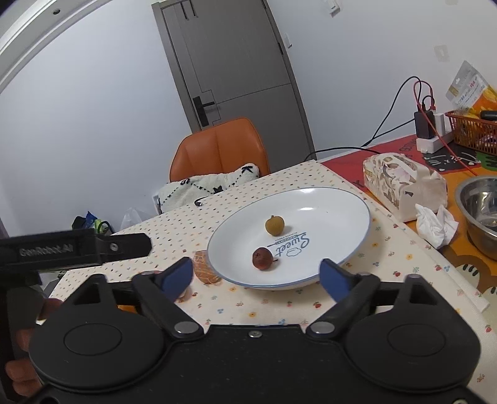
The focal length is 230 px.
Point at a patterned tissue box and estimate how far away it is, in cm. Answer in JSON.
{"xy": [403, 183], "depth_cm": 24.3}
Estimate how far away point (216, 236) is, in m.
0.310
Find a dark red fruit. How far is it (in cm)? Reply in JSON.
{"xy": [262, 258], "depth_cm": 25.8}
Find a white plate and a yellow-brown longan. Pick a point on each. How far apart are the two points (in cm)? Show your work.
White plate: at (341, 211), depth ≈ 29.4 cm
Yellow-brown longan: at (275, 225), depth ≈ 31.5 cm
Difference across the image ≈ 9.0 cm
Depth difference = 31.5 - 29.4 = 2.1 cm
Straight-line distance = √(difference across the image² + depth difference²) = √(9.0² + 2.1²) = 9.2 cm
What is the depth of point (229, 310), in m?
0.229
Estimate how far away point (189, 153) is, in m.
1.020
